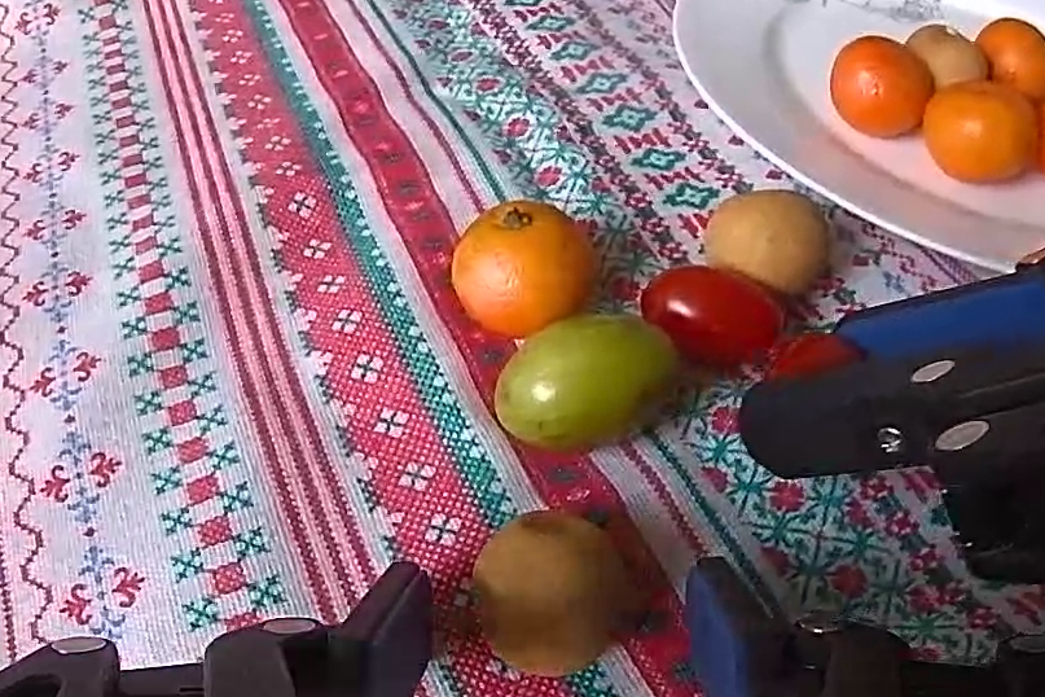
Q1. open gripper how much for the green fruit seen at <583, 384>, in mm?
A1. about 35 millimeters

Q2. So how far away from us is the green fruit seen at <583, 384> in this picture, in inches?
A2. about 7.4 inches

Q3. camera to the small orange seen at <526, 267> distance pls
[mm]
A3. about 209 millimeters

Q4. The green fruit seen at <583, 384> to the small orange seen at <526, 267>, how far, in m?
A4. about 0.034 meters

